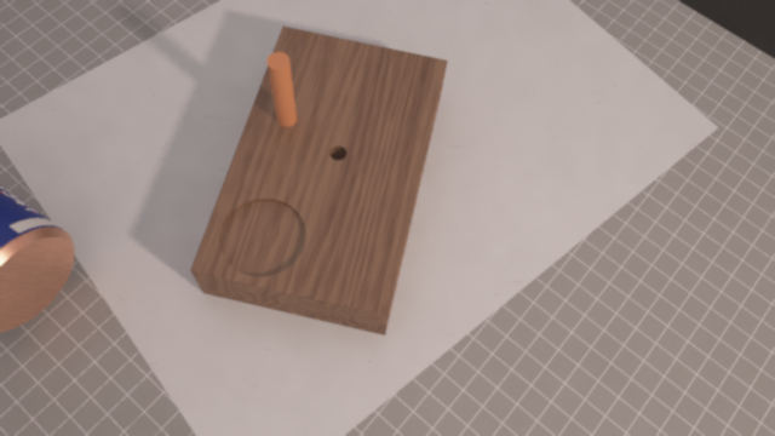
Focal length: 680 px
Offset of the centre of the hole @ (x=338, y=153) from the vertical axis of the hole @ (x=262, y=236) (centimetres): 7.5
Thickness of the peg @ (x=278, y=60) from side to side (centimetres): 1.3
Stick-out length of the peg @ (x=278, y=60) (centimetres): 6.0
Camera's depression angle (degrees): 64
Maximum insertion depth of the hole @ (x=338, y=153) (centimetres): 1.2
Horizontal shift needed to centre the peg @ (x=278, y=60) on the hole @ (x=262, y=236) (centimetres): 8.7
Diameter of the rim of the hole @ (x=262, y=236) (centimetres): 5.2
